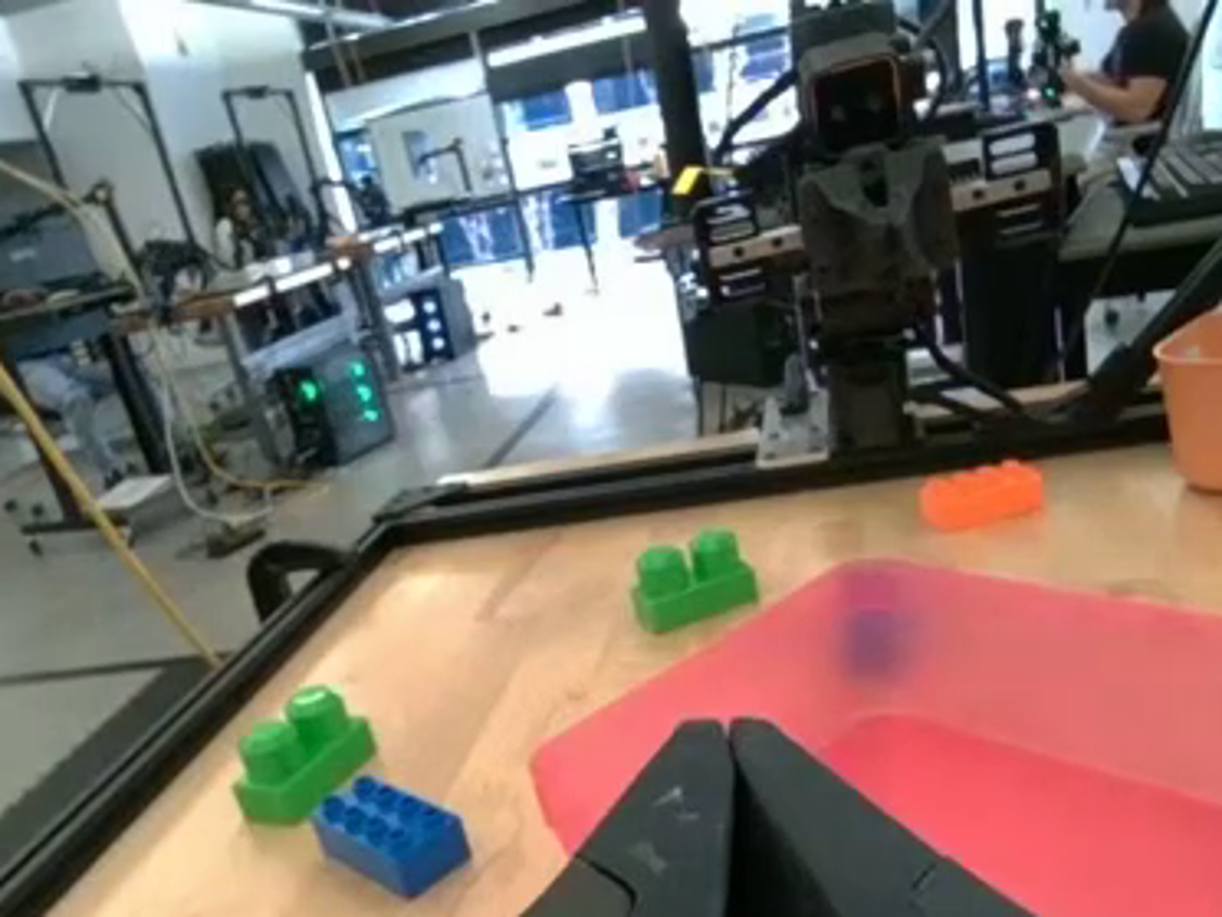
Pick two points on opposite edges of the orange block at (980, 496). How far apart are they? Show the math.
True span: about 7.1 cm
Opposite edges: (920, 510), (1038, 483)
Span in the image = sqrt((1038 - 920)^2 + (510 - 483)^2) = 121 px
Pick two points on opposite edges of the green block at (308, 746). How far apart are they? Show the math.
True span: about 6.0 cm
Opposite edges: (243, 807), (345, 713)
Span in the image = sqrt((345 - 243)^2 + (807 - 713)^2) = 139 px
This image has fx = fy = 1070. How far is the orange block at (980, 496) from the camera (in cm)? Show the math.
Depth = focal length * true span / span in the image = 1070 * 7.1 / 121 = 62.8 cm
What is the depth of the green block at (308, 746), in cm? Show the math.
Depth = focal length * true span / span in the image = 1070 * 6.0 / 139 = 46.2 cm
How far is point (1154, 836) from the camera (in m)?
0.348
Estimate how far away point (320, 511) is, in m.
3.980
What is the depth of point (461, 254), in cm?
497.9
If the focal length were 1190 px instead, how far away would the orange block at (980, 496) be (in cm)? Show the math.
Depth = focal length * true span / span in the image = 1190 * 7.1 / 121 = 69.8 cm
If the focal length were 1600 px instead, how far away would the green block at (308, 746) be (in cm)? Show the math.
Depth = focal length * true span / span in the image = 1600 * 6.0 / 139 = 69.1 cm
